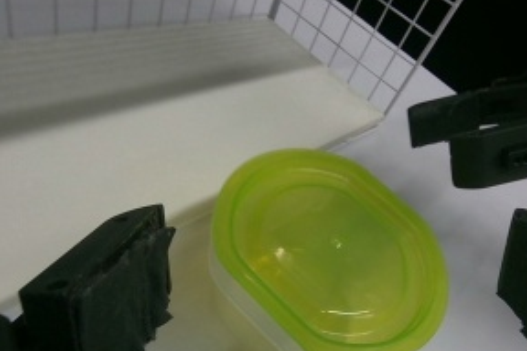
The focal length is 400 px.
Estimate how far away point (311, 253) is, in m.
0.166
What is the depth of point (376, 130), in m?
0.362
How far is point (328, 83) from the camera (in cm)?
35.1
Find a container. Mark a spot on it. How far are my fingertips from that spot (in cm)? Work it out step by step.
Where the fingertips would meet: pixel (332, 240), depth ≈ 11.4 cm
Container: pixel (326, 260), depth ≈ 16.6 cm
Ahead = object depth - fingertip depth = 16.6 - 11.4 = 5.2 cm
Right of the fingertips ≈ 0.2 cm
Down from the fingertips ≈ 1.2 cm
Straight-line distance = √(ahead² + right² + down²) = √(5.2² + 0.2² + 1.2²) = 5.3 cm
